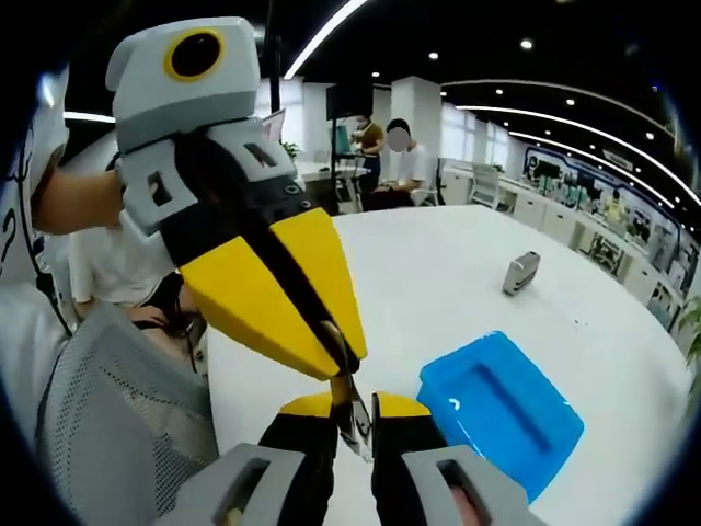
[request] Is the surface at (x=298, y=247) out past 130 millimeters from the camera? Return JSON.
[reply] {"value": false}
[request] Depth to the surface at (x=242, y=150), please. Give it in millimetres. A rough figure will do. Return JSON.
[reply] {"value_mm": 80}
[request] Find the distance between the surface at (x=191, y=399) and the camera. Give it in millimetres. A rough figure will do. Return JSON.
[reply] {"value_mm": 186}
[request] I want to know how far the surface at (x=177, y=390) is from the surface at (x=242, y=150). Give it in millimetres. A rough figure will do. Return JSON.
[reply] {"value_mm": 246}
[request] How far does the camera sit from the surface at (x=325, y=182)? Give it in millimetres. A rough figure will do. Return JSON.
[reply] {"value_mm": 2191}
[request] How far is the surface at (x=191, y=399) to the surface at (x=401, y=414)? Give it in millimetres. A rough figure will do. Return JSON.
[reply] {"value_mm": 241}
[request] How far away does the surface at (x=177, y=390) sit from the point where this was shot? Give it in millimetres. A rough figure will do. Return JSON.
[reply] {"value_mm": 175}
